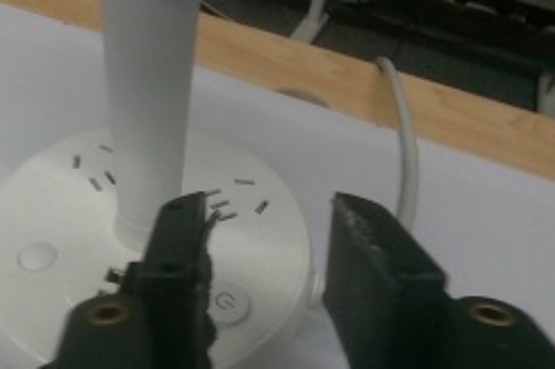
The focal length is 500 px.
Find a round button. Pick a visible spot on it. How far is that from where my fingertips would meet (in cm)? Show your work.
Where the fingertips would meet: pixel (259, 238), depth ≈ 11.2 cm
Round button: pixel (228, 308), depth ≈ 15.4 cm
Forward = object depth − fingertip depth = 15.4 − 11.2 = 4.2 cm
Right of the fingertips ≈ -0.6 cm
Down from the fingertips ≈ 2.4 cm
Straight-line distance = √(forward² + right² + down²) = √(4.2² + (-0.6)² + 2.4²) = 4.9 cm
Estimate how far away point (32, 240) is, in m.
0.164
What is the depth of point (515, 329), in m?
0.067
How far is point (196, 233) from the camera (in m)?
0.089
